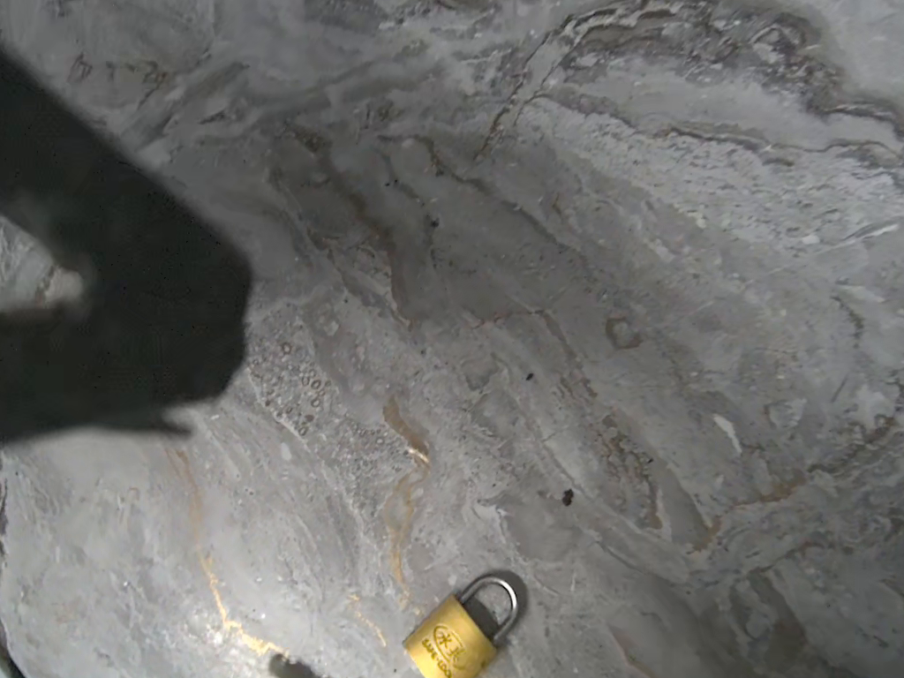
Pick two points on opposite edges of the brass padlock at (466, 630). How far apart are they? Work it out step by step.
Actual span ≈ 2.4 cm
Edges: (440, 605), (494, 657)
Span in pixels = √((494 - 440)² + (657 - 605)²) = 75 px
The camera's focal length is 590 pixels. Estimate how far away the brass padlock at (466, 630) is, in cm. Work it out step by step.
Distance = focal length × actual span / span in pixels = 590 × 2.4 / 75 = 18.9 cm
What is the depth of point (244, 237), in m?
0.266
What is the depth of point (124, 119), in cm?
29.3
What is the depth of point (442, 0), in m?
0.279
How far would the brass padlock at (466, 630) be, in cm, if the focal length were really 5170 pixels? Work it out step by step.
Distance = focal length × actual span / span in pixels = 5170 × 2.4 / 75 = 165.4 cm
